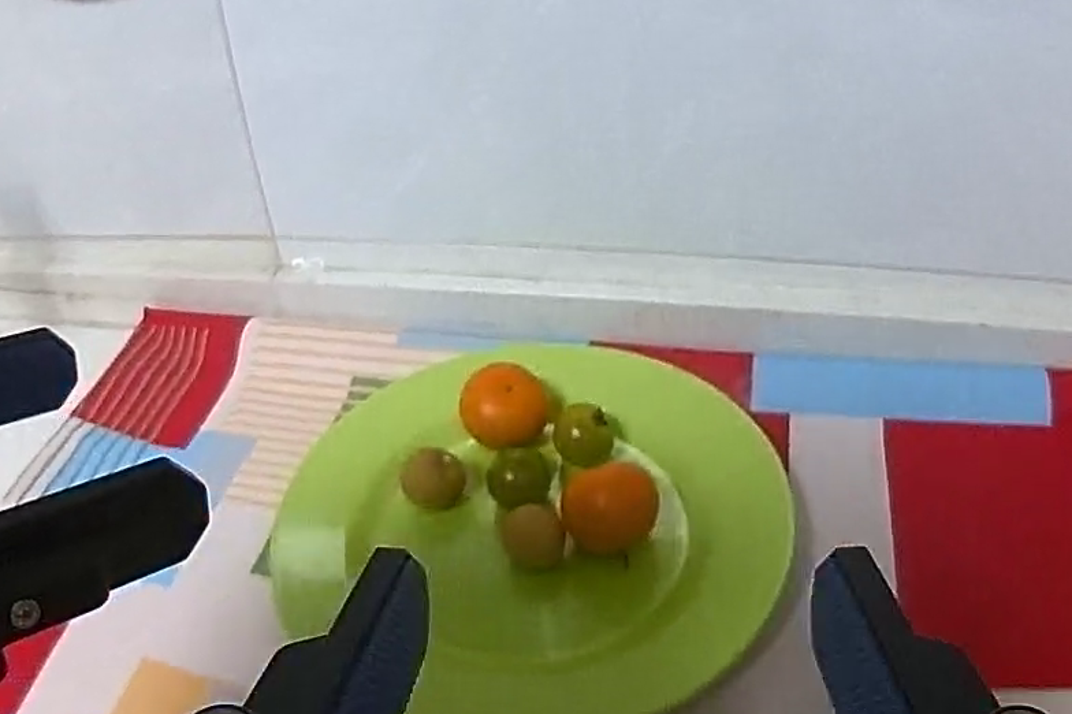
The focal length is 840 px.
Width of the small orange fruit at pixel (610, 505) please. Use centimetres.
3.8 centimetres

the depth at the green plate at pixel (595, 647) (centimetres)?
30.0 centimetres

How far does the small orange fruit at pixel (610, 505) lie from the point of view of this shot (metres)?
0.319 metres

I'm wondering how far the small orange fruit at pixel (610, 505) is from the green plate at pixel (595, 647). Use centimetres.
5.5 centimetres

